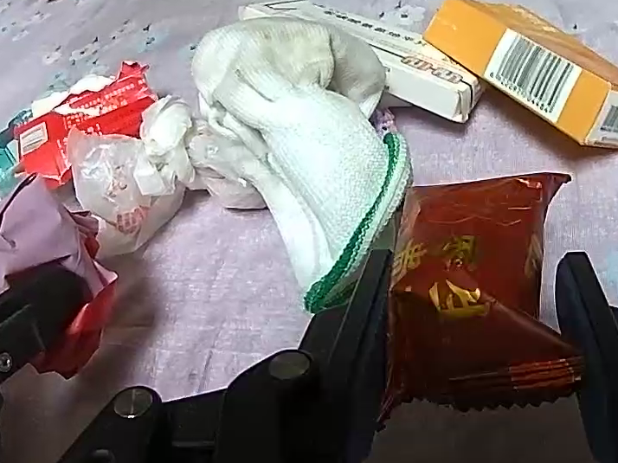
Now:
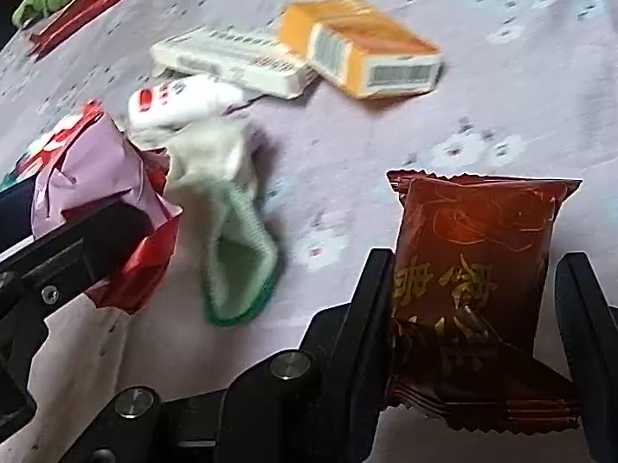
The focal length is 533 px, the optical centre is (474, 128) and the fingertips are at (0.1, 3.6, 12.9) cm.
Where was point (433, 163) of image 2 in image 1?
out of view
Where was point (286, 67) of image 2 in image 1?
[454, 77]
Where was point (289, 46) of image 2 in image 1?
[446, 51]
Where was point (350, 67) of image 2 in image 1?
[572, 99]
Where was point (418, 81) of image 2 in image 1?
out of view
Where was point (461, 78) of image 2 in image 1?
out of view
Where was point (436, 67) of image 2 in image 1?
out of view
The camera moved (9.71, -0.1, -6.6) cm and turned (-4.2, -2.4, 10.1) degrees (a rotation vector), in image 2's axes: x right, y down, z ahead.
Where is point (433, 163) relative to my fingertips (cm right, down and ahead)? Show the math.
Match in image 1: out of view, so can't triangulate
Depth ≈ 23.5 cm
Right of the camera = (x - centre x) * depth / focal length = (433 - 474) * 23.5 / 533 = -1.8 cm
Down from the camera = (y - centre y) * depth / focal length = (163 - 128) * 23.5 / 533 = 1.5 cm
Offset = (right, down, depth) - fingertips = (-1.8, 1.5, 23.5) - (0.1, 3.6, 12.9) = (-1.9, -2.1, 10.6) cm
Between the fingers? no
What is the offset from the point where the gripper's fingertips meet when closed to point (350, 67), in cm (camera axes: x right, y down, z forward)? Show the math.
Match in image 1: (572, 99)
Lens distortion: small
Corrected for the turn = (572, 99) rotated by (4.2, 2.4, -10.1) degrees = (586, 40)
Parallax in x = 586 - 350 = 236 px
Pixels from centre = 586 - 474 = 112 px
Depth = (focal length * move right - pixels from centre * move ahead) / parallax = (533 * 9.71 - 112 * (-6.6)) / 236 = (5175.43 - (-739.2)) / 236 = 5914.63 / 236 = 25.1 cm
Right of the camera ≈ -6.0 cm
Down from the camera ≈ -2.9 cm
Offset = (right, down, depth) - fingertips = (-6.0, -2.9, 25.1) - (0.1, 3.6, 12.9) = (-6.1, -6.5, 12.2) cm
Between the fingers? no
